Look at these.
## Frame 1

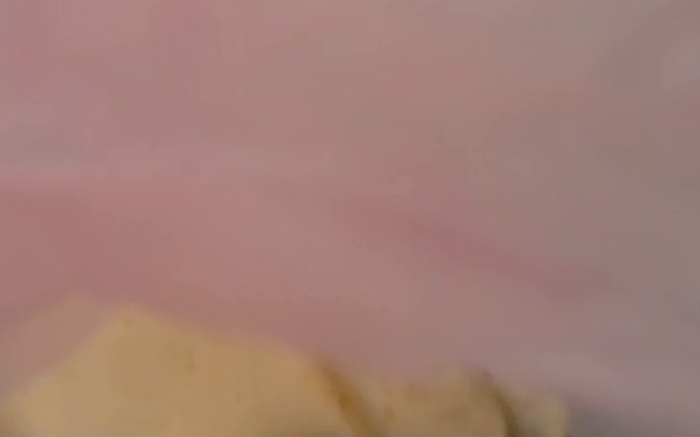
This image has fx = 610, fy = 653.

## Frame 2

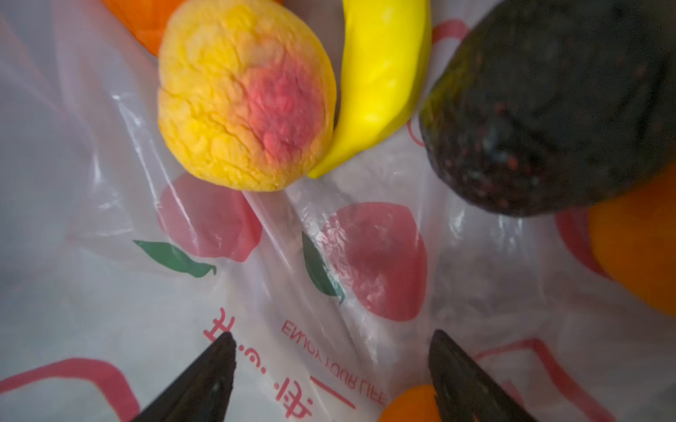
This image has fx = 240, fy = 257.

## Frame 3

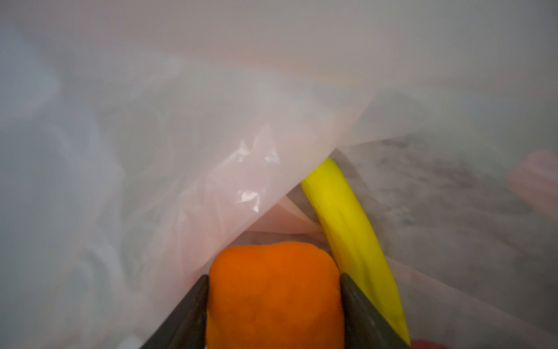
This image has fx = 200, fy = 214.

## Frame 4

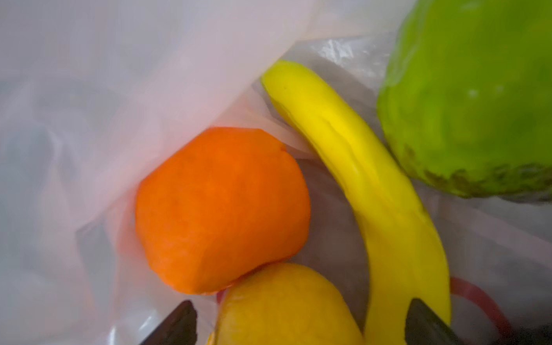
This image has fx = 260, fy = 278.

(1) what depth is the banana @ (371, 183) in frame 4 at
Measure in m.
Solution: 0.105 m
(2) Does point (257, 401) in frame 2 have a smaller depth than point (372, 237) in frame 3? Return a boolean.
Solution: false
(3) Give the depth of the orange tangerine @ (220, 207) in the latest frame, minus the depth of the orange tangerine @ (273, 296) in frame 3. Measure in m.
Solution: 0.022 m
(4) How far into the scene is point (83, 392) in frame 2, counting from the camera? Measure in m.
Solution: 0.196 m
